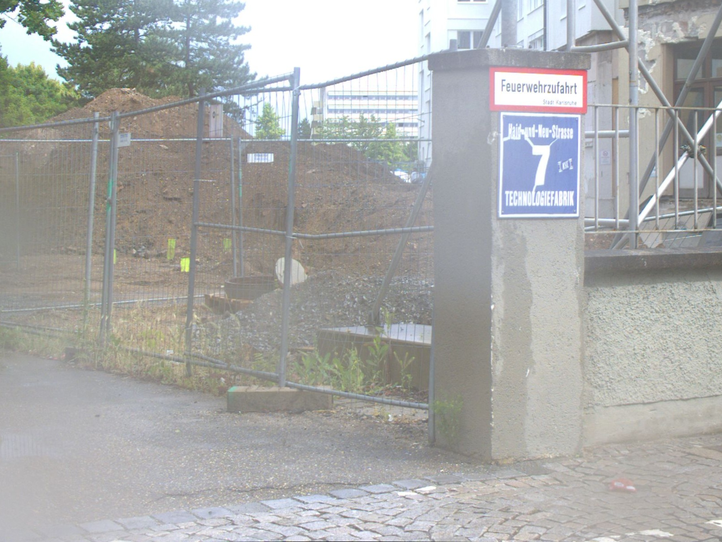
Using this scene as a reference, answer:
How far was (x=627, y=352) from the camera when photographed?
779cm

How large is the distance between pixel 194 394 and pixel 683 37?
27.3m

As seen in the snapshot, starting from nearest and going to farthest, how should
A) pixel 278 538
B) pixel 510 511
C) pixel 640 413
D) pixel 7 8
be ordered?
pixel 278 538 → pixel 510 511 → pixel 640 413 → pixel 7 8

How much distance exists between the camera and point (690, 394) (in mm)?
8050

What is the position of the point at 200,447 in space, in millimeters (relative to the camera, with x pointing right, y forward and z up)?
(-836, 8010, -909)

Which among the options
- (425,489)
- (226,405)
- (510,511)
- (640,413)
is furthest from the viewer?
(226,405)

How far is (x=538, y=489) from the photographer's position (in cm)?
698

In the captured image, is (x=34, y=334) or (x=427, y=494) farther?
(x=34, y=334)

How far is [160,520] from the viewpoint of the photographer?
638cm

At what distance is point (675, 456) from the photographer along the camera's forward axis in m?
7.81

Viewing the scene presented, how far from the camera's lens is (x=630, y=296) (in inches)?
307

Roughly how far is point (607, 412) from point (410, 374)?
2.38 m

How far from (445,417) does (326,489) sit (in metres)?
1.95

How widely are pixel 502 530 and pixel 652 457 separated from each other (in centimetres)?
179

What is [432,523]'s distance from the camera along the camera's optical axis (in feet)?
20.8

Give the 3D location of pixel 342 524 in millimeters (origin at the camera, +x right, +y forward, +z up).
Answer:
(-76, 6322, -1026)

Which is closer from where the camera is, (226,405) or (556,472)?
(556,472)

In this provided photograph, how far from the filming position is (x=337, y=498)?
684cm

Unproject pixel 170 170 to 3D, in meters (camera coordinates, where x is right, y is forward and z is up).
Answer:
(-3.86, 31.30, 2.01)

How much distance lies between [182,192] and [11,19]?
488 centimetres

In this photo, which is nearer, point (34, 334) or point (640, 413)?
point (640, 413)

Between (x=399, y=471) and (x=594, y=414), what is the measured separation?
40.5 inches

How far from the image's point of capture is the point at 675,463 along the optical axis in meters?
7.78
